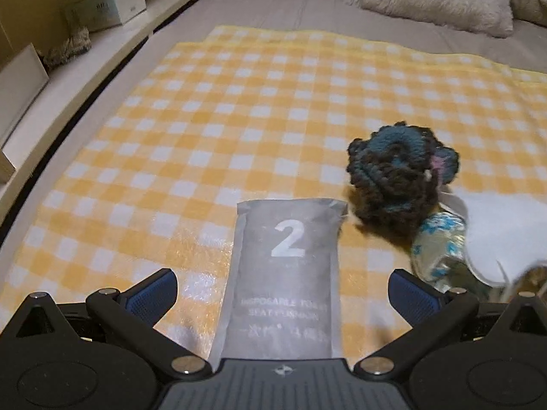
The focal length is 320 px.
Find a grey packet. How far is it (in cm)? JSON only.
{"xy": [287, 279], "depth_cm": 17.9}
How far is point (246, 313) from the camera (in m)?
0.170
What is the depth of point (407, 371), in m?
0.061
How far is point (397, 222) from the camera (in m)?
0.207
